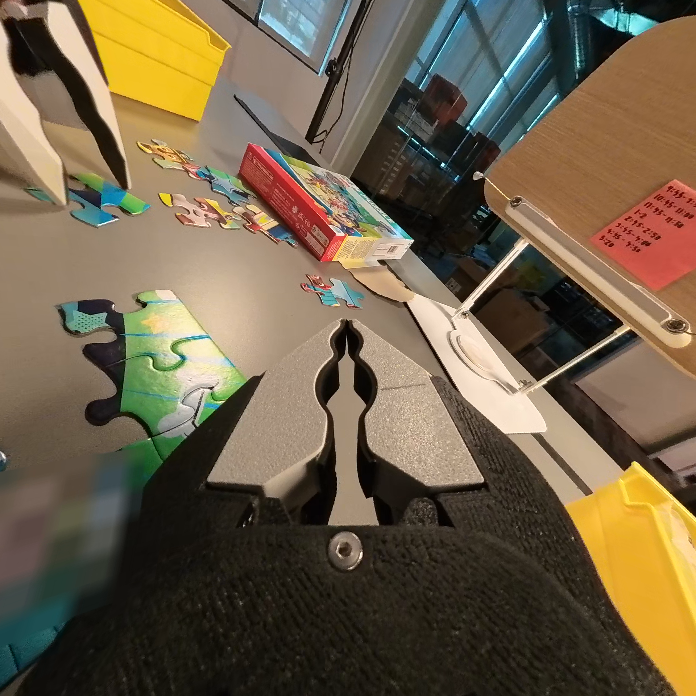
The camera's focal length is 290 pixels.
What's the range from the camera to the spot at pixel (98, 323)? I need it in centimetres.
Approximately 15.8cm.

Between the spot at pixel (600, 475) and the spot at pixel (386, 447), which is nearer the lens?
The spot at pixel (386, 447).

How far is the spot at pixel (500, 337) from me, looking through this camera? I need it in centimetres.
Approximately 262.1cm.

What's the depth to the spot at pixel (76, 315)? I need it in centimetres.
Approximately 15.4cm.

